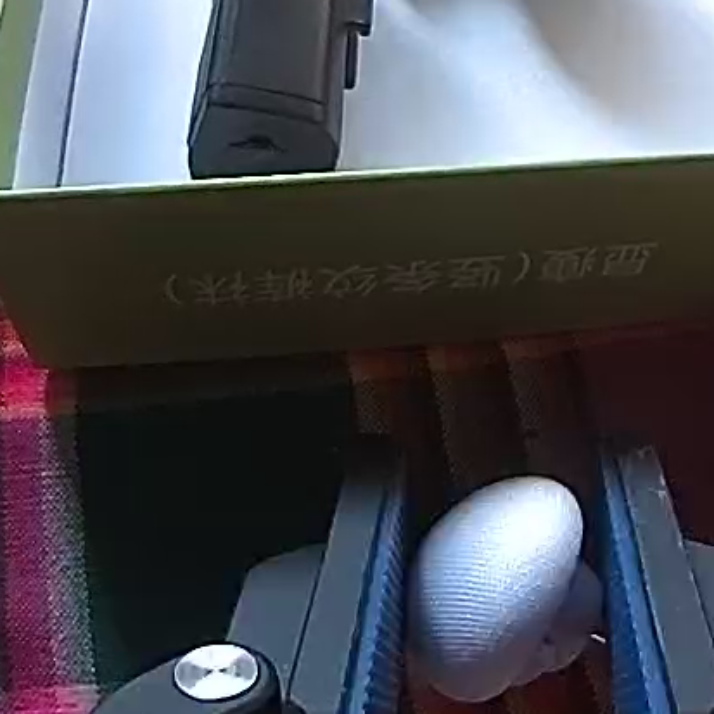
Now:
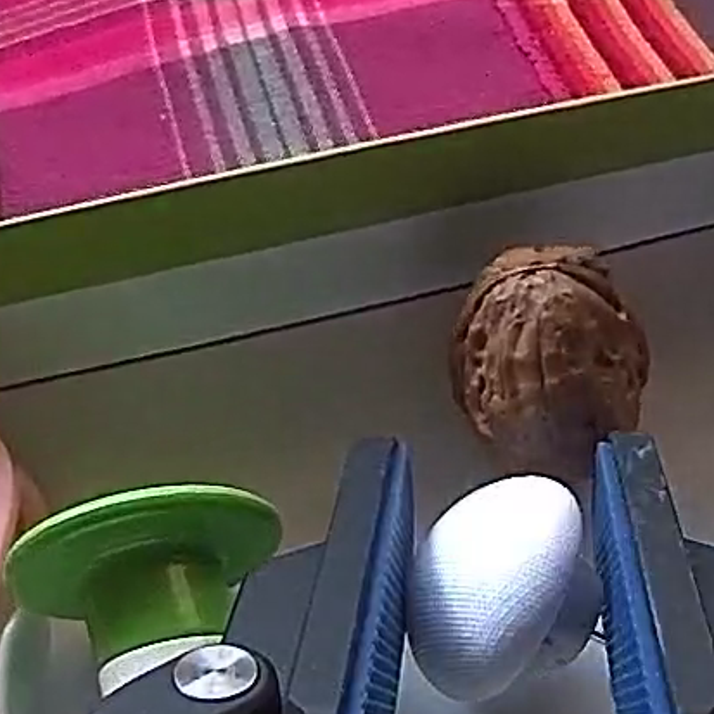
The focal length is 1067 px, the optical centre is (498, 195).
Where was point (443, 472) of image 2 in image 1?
out of view
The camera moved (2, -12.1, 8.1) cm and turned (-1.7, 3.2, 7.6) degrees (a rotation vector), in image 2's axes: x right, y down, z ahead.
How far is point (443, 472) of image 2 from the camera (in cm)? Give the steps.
In image 1: out of view, so can't triangulate
Depth by eye ≈ 14.0 cm
